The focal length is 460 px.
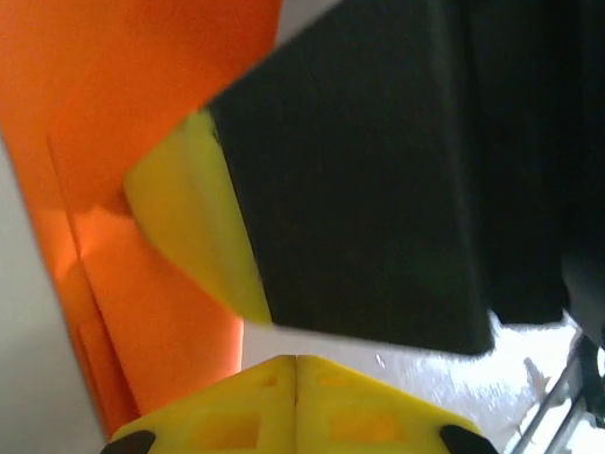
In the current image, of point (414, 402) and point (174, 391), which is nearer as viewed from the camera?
point (414, 402)

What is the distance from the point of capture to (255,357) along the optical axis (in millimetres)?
124

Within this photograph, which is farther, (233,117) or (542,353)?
(542,353)

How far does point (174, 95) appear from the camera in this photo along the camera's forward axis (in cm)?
10.2

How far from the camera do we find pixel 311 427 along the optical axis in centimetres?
6.5

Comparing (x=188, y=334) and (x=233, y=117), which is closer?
(x=233, y=117)

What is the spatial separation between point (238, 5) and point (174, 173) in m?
0.061

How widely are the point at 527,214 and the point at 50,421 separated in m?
0.095

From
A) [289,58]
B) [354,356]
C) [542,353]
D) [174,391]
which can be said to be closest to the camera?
[289,58]

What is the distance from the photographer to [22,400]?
8.8 centimetres

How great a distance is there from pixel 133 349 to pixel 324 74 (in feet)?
0.245

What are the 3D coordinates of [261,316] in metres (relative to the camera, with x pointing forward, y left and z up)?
(0.071, 0.006, -0.014)

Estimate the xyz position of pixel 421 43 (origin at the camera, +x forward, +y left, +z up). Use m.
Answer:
(0.052, -0.014, 0.021)

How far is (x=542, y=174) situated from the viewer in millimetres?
62

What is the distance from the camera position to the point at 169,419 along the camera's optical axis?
0.221 feet

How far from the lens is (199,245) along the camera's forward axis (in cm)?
7.3

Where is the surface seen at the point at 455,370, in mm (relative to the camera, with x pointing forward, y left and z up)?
(189, -62, -58)

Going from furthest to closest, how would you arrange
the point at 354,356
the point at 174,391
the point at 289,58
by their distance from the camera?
the point at 354,356 > the point at 174,391 > the point at 289,58

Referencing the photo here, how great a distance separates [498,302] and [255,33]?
8.5 cm

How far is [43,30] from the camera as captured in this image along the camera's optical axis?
8.3cm

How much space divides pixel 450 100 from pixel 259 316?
4.1 cm

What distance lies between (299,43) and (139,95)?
2.12 inches

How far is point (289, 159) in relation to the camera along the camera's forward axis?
0.197 feet
